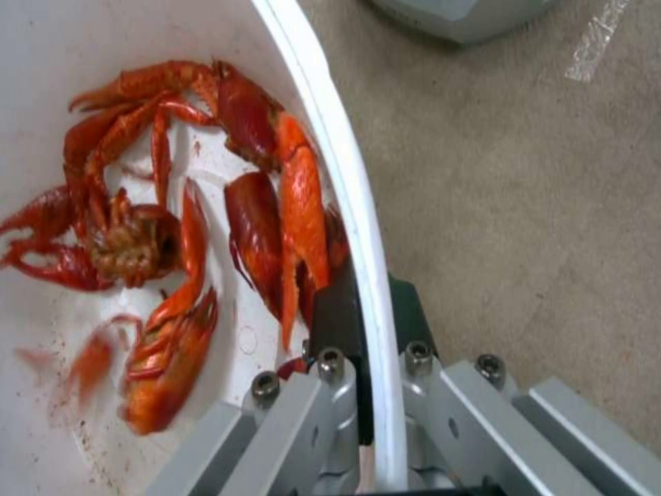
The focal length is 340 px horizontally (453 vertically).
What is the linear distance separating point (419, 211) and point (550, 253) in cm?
25.4

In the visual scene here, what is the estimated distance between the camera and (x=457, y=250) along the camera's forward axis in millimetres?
691

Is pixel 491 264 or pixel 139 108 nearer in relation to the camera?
pixel 139 108

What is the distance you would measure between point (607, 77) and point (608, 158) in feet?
0.362

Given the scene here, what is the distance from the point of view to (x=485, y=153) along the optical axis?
669 millimetres

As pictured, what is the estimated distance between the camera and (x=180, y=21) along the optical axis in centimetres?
15.6

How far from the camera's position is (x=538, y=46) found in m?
0.637

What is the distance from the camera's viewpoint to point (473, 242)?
68.1 centimetres

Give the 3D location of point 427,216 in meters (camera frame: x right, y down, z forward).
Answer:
(0.205, -0.048, 0.706)

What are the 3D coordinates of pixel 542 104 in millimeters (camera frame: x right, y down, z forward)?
(406, -205, 638)

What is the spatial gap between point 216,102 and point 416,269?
1.982 ft

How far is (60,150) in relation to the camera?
7.42 inches

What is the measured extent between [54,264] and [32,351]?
0.040 meters

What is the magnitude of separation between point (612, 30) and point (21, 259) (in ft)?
2.811

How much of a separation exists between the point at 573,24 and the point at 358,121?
0.421 metres

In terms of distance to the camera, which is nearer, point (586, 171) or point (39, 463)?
point (39, 463)

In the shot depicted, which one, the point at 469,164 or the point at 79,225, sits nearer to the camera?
the point at 79,225

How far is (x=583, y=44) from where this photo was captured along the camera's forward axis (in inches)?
24.28

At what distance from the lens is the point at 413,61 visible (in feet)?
2.306

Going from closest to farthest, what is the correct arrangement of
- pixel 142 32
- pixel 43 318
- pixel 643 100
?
pixel 142 32, pixel 43 318, pixel 643 100

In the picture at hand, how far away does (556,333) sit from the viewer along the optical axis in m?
0.644

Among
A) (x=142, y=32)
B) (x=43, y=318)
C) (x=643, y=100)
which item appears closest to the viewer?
(x=142, y=32)

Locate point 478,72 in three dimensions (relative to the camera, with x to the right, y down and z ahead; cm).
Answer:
(29.5, -26.3, 66.8)
